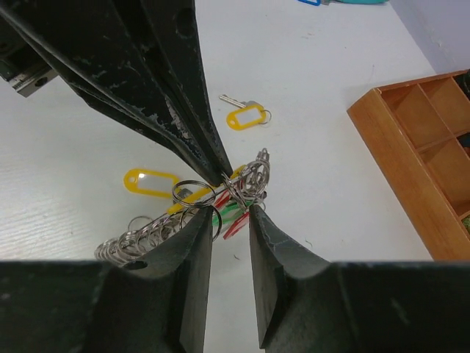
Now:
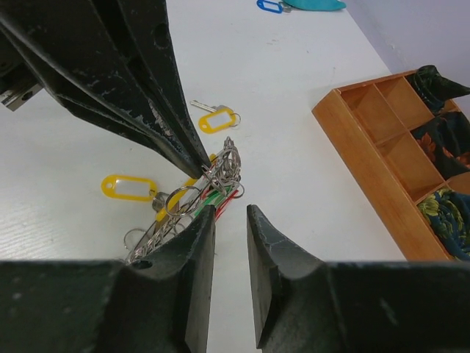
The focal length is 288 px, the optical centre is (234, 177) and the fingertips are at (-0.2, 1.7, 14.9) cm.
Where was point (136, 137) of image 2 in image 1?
[153, 136]
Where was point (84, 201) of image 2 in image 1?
[106, 194]
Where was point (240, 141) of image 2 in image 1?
[269, 140]
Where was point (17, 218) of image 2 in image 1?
[38, 208]
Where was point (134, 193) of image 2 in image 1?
[156, 188]
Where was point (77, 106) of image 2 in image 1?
[91, 97]
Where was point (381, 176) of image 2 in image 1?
[421, 185]
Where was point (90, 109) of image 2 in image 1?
[104, 101]
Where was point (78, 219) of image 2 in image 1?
[98, 213]
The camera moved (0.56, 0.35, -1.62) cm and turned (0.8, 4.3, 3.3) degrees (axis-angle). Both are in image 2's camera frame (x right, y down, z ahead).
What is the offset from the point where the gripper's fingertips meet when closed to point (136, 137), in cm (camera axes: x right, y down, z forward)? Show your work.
In image 1: (153, 136)
Lens distortion: small
Without the rotation = (153, 136) rotated by (-0.8, -4.3, -3.3) degrees = (127, 145)
Shift in x = 127 - 136 = -9 px, too small to triangulate
Estimated depth ~ 15.5 cm
Right of the camera = (x - centre x) * depth / focal length = (136 - 234) * 15.5 / 288 = -5.3 cm
Down from the camera = (y - centre y) * depth / focal length = (137 - 177) * 15.5 / 288 = -2.2 cm
Offset = (right, down, depth) - fingertips = (-5.3, -2.2, 15.5) - (-0.2, 1.7, 14.9) = (-5.1, -3.9, 0.6) cm
If I closed now, would that point be between the fingertips? no
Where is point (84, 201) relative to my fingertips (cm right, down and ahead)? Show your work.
In image 1: (106, 194)
Lens distortion: small
Without the rotation = (106, 194) rotated by (-0.8, -4.3, -3.3) degrees = (80, 207)
Shift in y = 207 - 201 = 6 px, too small to triangulate
Estimated depth ~ 24.4 cm
Right of the camera = (x - centre x) * depth / focal length = (84 - 234) * 24.4 / 288 = -12.7 cm
Down from the camera = (y - centre y) * depth / focal length = (201 - 177) * 24.4 / 288 = 2.0 cm
Offset = (right, down, depth) - fingertips = (-12.7, 2.0, 24.4) - (-0.2, 1.7, 14.9) = (-12.5, 0.3, 9.5) cm
If I closed now, would that point be between the fingertips? no
